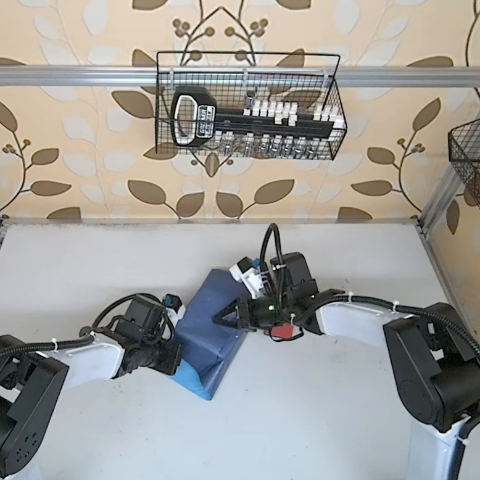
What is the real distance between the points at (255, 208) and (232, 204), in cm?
6.3
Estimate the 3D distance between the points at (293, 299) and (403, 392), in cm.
27.6
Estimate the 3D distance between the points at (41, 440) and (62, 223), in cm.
79.2
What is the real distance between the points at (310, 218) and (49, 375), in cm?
94.9
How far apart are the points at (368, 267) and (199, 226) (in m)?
0.442
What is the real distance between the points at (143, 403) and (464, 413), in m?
0.566
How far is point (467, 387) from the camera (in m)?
0.528
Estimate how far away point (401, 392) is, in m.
0.558
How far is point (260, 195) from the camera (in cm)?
119.8
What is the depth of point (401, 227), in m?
1.224
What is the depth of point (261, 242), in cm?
89.0
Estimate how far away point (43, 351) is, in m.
0.545
